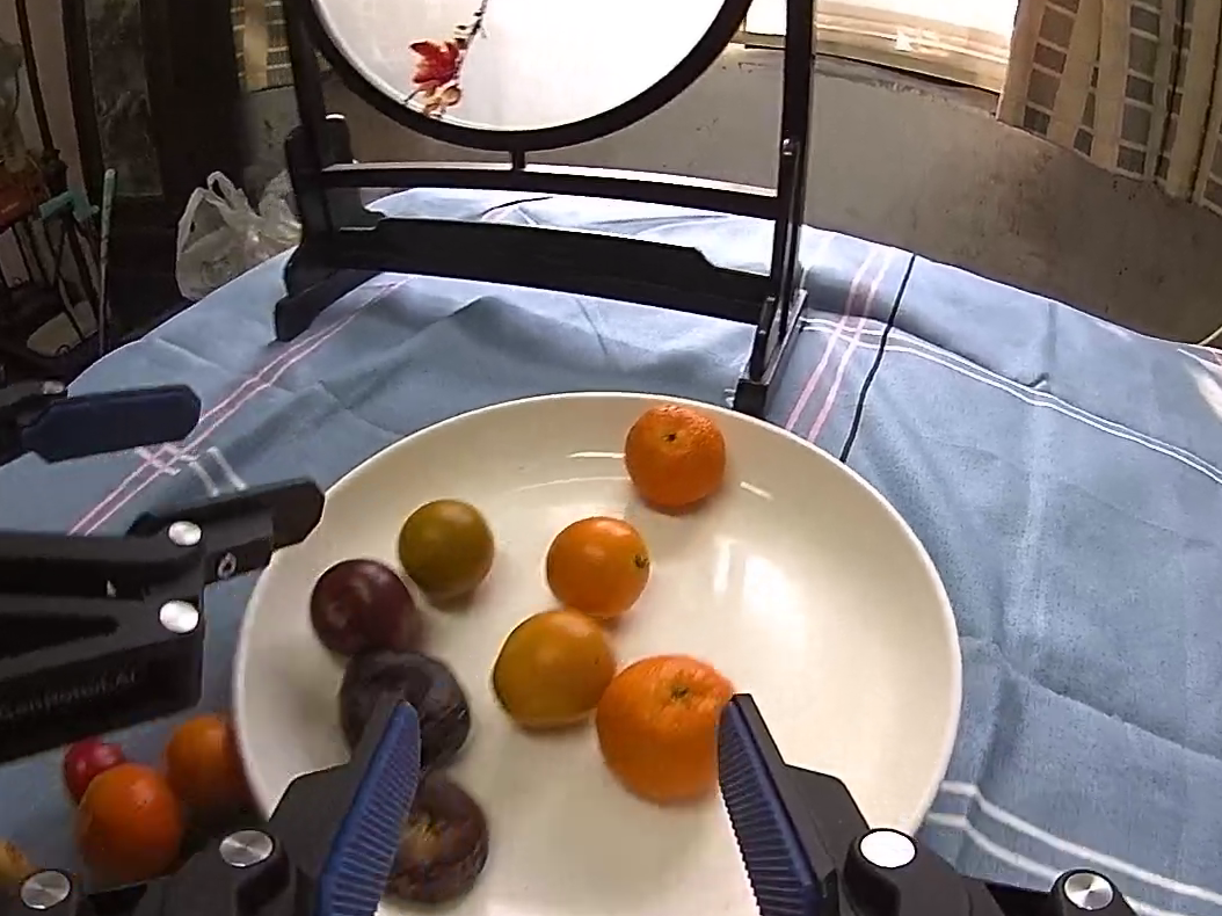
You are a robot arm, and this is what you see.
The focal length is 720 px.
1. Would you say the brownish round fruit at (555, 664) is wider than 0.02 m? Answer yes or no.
Yes
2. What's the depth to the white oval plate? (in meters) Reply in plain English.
It's about 0.277 m away.
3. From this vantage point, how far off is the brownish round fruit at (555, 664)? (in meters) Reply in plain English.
Estimated at 0.220 m.
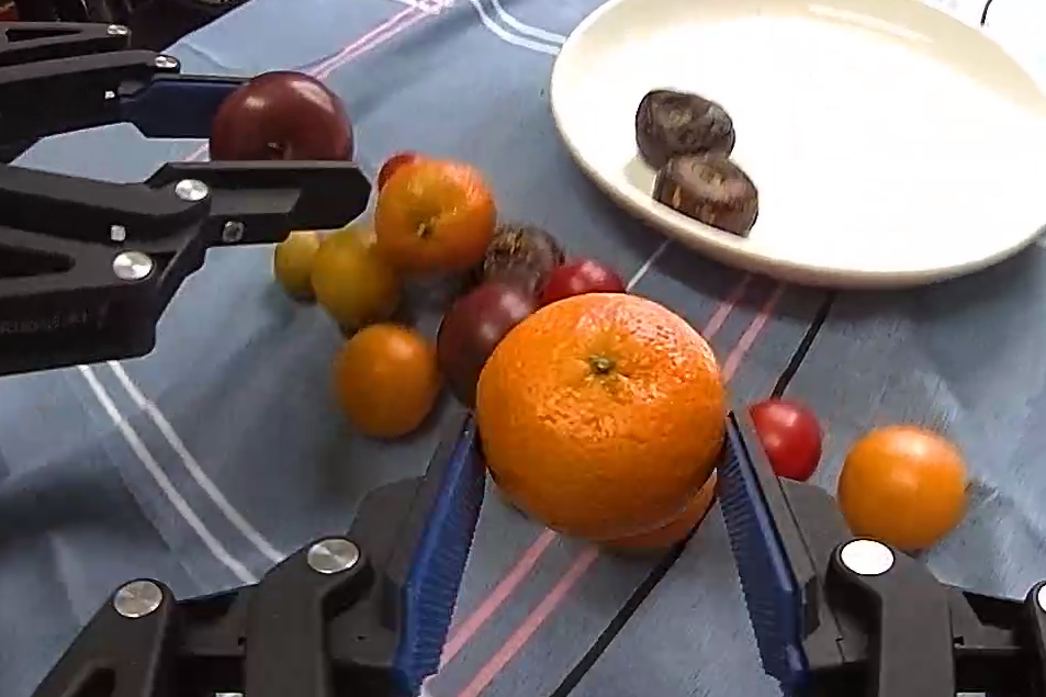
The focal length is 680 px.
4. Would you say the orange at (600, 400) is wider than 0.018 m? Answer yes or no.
Yes
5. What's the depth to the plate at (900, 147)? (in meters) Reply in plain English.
It's about 0.305 m away.
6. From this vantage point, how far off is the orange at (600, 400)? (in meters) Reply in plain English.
Estimated at 0.102 m.
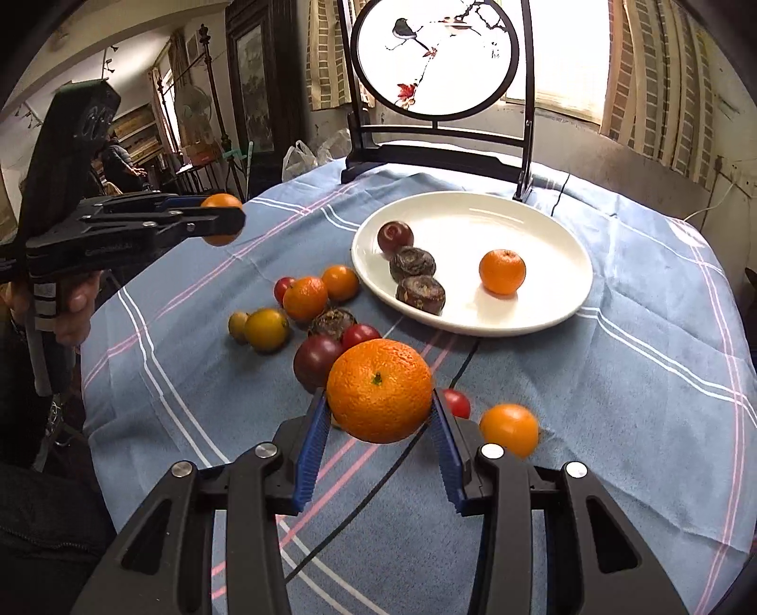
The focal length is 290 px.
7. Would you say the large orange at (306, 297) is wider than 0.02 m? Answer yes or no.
Yes
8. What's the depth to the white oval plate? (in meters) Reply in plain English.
It's about 0.352 m away.
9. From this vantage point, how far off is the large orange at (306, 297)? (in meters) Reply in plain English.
Estimated at 0.241 m.
